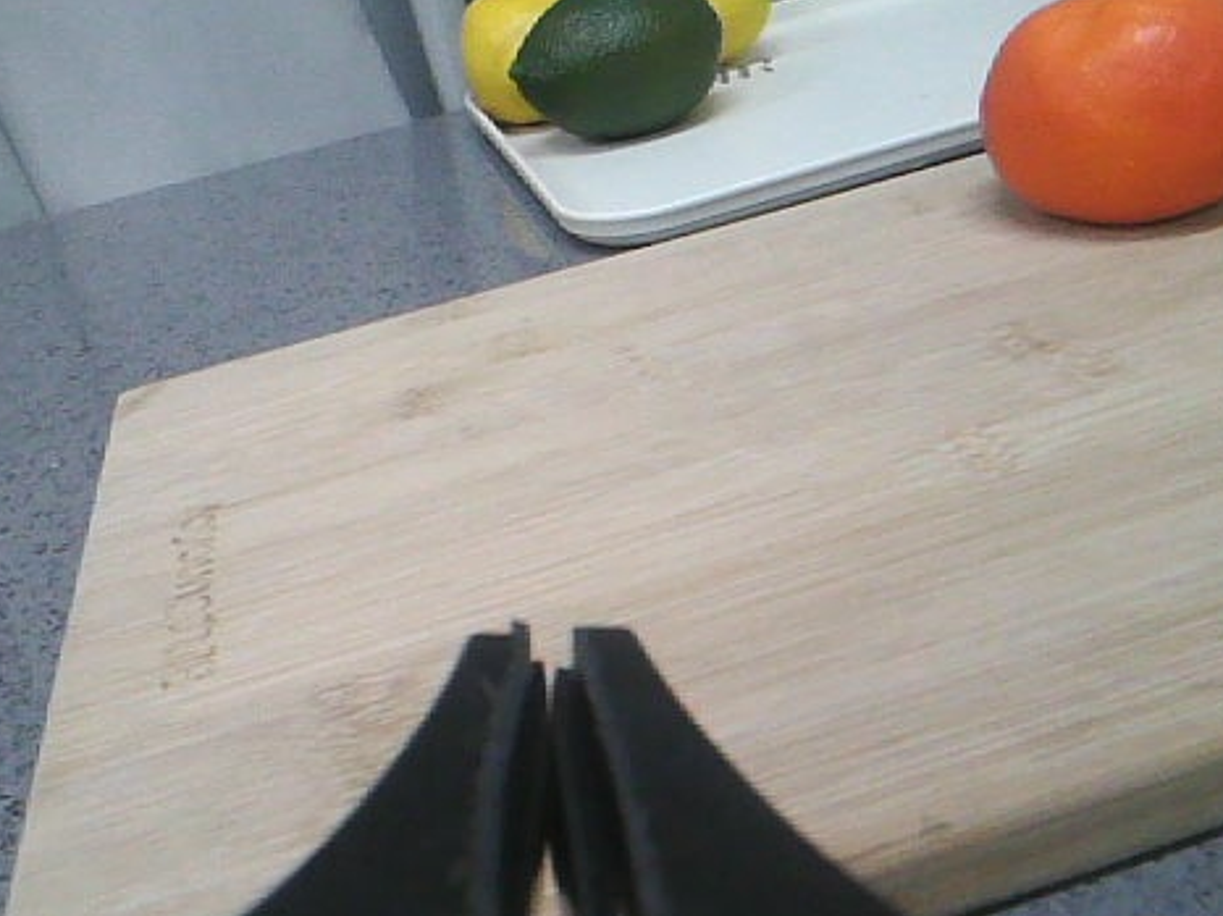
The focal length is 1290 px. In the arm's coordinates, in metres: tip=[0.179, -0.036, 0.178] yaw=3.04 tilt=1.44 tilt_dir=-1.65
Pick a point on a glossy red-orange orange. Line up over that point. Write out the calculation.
Glossy red-orange orange: at (1137, 98)
Spot straight below the gripper: below the picture
Gap right in the picture ≈ 0.137 m
Gap up in the picture ≈ 0.209 m
Picture right, in the arm's axes = (cos(yaw), sin(yaw)) = (cos(3.04), sin(3.04)) = (-0.995, 0.101)
Picture up, in the arm's axes = (-sin(yaw), cos(yaw)) = (-0.101, -0.995)
Move = gap right * picture right + gap up * picture up = 0.137 * (-0.995, 0.101) + 0.209 * (-0.101, -0.995) = (-0.157, -0.194) m
New position = tip + move = (0.179, -0.036) + (-0.157, -0.194) = (0.022, -0.230) m
Length of the move = sqrt((-0.157)^2 + (-0.194)^2) = 0.250 m
Already lined up (within 0.02 m)? 0.250 >= 0.02, so no
